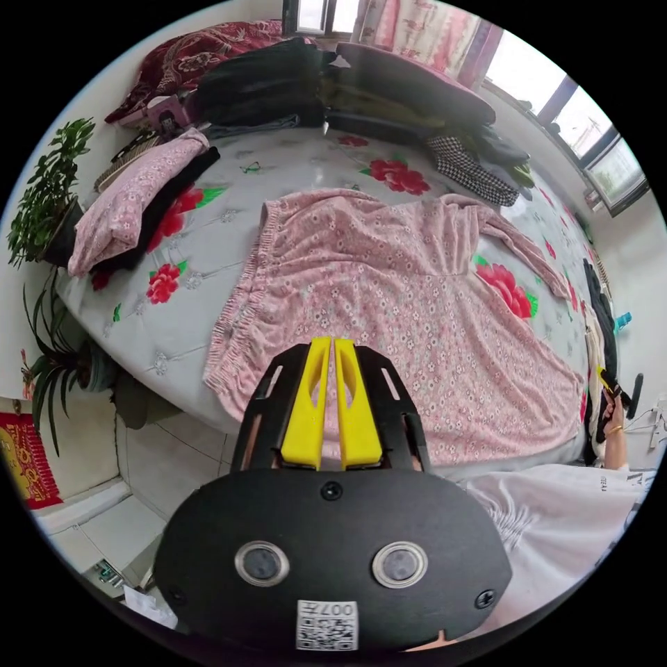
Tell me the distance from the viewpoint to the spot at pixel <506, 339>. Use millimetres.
276 millimetres.
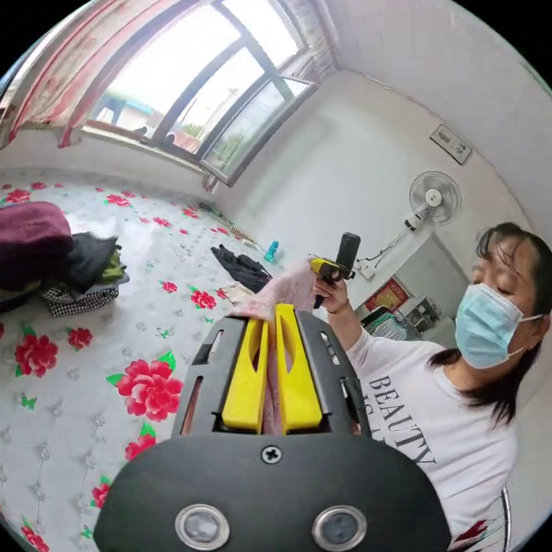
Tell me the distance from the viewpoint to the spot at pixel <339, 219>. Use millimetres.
1804 millimetres.
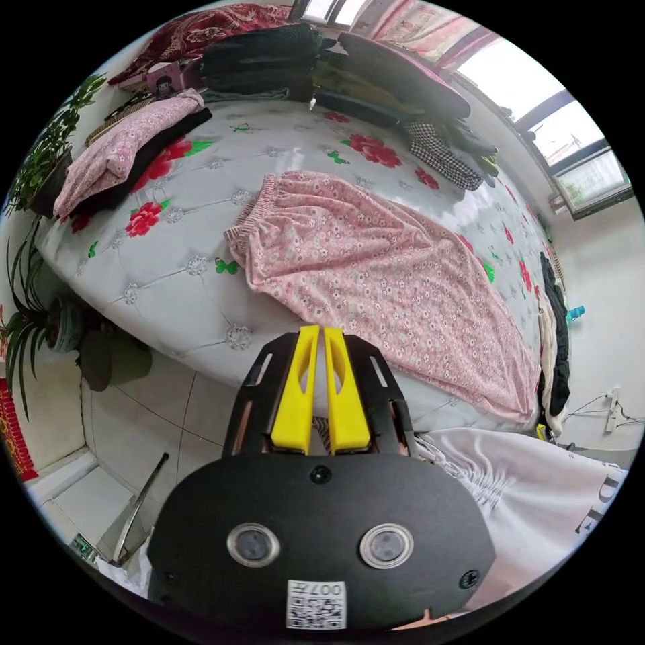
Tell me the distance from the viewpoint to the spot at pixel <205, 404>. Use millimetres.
827 millimetres.
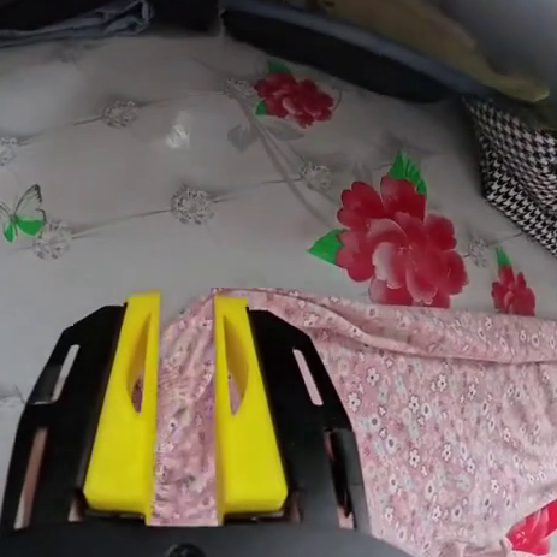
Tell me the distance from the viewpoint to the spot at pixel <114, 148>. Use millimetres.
244 millimetres.
